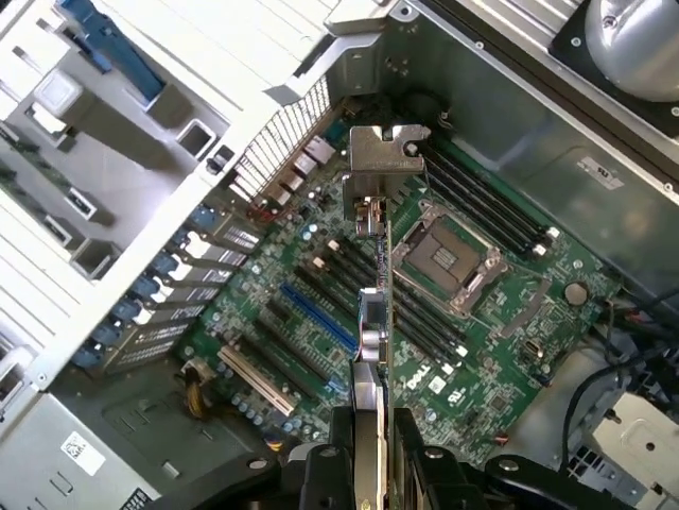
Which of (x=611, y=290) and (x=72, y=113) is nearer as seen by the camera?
(x=72, y=113)

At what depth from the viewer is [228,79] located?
0.44 m

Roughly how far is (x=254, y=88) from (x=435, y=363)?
33.3 centimetres

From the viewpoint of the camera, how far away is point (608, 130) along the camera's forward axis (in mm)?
237

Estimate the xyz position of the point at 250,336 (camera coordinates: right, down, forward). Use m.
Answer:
(-0.082, 0.072, 0.392)

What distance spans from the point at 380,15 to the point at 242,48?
9.51 inches

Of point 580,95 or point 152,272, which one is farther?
point 152,272

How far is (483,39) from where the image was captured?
24.7cm

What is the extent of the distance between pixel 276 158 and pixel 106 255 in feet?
0.69

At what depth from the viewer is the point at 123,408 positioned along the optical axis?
28.5 cm

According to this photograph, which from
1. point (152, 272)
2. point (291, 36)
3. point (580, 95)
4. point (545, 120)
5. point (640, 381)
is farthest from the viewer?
point (291, 36)

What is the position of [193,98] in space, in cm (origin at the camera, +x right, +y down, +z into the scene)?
(-15.3, -17.0, 43.8)

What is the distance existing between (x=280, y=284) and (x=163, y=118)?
0.680 feet

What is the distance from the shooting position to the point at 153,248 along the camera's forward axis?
0.25 metres

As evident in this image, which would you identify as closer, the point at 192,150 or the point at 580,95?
the point at 580,95

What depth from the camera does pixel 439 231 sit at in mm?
389

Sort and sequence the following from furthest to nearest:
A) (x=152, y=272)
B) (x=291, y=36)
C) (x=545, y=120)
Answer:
1. (x=291, y=36)
2. (x=152, y=272)
3. (x=545, y=120)

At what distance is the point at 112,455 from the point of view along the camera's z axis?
0.800 ft

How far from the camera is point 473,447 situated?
369mm

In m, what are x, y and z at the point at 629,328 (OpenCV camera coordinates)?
(0.263, 0.062, 0.374)

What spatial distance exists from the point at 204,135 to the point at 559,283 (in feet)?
1.19

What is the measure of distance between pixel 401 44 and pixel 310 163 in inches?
4.88

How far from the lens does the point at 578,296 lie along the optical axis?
1.219ft
